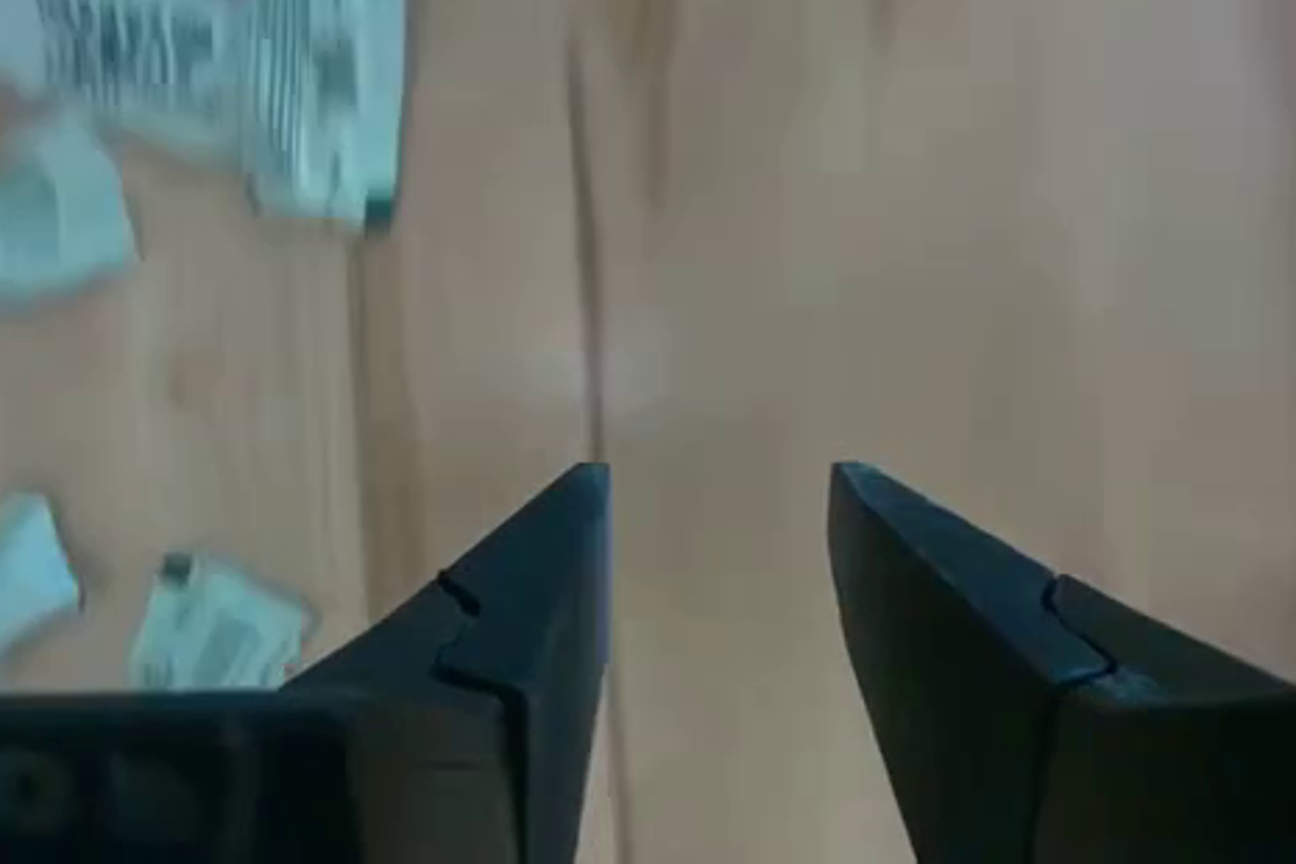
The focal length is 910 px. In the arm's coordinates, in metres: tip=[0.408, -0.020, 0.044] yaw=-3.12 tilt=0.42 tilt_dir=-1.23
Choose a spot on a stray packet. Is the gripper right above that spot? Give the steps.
Stray packet: pixel (4, 589)
Spot straight below the gripper: (751, 478)
Error right in the image ≈ -0.132 m
Error up in the image ≈ -0.020 m
Image right, in the arm's axes = (cos(yaw), sin(yaw)) = (cos(-3.12), sin(-3.12)) = (-1.000, -0.022)
Image up, in the arm's axes = (-sin(yaw), cos(yaw)) = (0.022, -1.000)
Move = error right × image right + error up × image up = -0.132 × (-1.000, -0.022) + (-0.020) × (0.022, -1.000) = (0.132, 0.023) m
New position = tip + move = (0.408, -0.020) + (0.132, 0.023) = (0.540, 0.003) m
Length of the move = √(0.132² + 0.023²) = 0.134 m
Lined up (within 0.02 m)? 0.134 ≥ 0.02, so no
